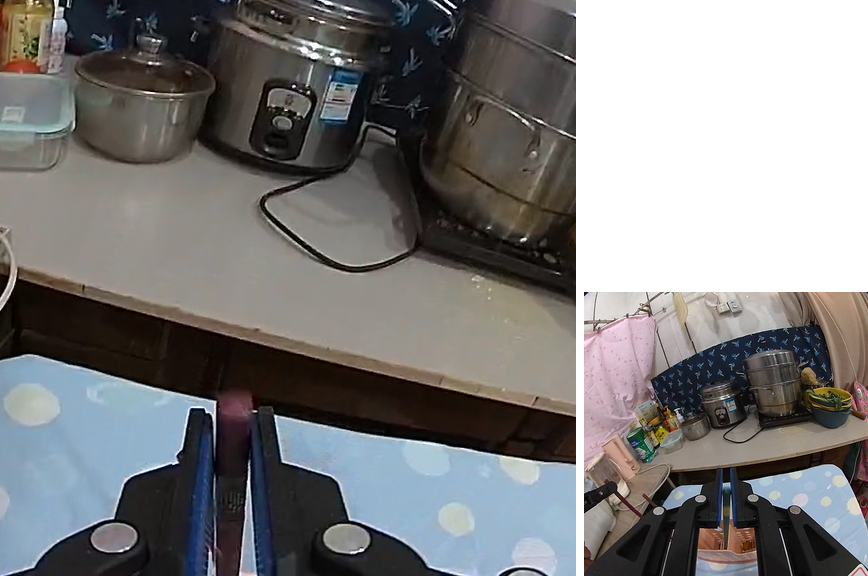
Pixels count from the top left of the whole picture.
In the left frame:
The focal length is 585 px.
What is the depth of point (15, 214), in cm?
61.0
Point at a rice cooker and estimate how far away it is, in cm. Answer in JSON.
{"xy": [290, 75], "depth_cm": 71.8}
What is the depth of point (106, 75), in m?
0.708
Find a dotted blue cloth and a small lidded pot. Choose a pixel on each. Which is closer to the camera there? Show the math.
Dotted blue cloth: at (494, 512), depth ≈ 45.6 cm
Small lidded pot: at (140, 103), depth ≈ 70.7 cm
Comparison: 45.6 < 70.7
Closer to the camera: dotted blue cloth
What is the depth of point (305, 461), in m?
0.474
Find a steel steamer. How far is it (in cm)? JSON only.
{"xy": [537, 103], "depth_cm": 60.3}
